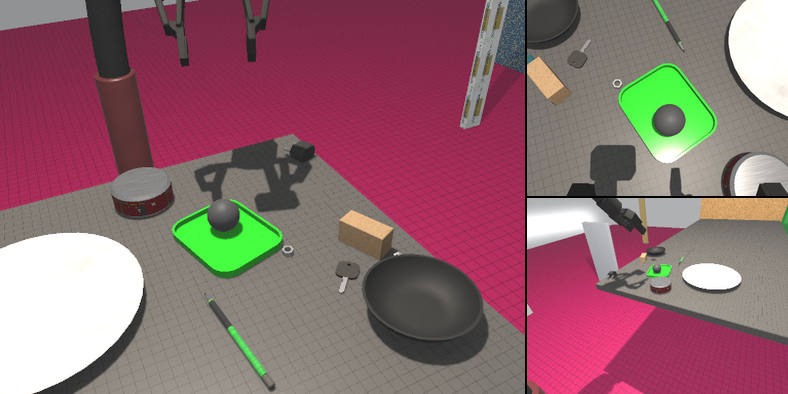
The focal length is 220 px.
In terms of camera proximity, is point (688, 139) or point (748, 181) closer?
point (748, 181)

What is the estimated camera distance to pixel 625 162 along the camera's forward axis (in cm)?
30.0

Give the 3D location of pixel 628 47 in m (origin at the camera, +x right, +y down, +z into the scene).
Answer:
(-0.046, -0.081, 0.353)

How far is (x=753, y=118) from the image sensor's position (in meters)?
0.32

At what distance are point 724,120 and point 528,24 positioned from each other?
345mm

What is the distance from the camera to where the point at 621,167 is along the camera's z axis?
0.30 metres

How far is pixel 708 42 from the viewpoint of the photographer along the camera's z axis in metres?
0.36

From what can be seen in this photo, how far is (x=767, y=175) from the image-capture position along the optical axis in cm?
26.7

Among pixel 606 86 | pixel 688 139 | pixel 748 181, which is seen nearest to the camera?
pixel 748 181

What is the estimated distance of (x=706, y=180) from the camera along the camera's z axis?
296mm

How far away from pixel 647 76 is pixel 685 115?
82mm

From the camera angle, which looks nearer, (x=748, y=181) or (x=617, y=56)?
(x=748, y=181)

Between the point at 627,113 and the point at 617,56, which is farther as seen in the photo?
the point at 617,56

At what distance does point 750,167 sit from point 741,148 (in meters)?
0.04

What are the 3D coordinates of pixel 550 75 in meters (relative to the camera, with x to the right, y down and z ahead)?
(-0.146, -0.030, 0.299)

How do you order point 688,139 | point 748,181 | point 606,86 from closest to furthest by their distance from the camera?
1. point 748,181
2. point 688,139
3. point 606,86

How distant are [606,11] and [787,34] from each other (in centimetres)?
30.5

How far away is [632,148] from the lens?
1.005 feet

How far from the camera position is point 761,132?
31.8 cm

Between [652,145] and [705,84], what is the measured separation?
0.405 feet

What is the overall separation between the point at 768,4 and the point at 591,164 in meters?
0.38

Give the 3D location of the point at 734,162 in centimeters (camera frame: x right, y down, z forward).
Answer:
(9.9, 8.3, 28.0)

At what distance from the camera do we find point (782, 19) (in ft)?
1.22
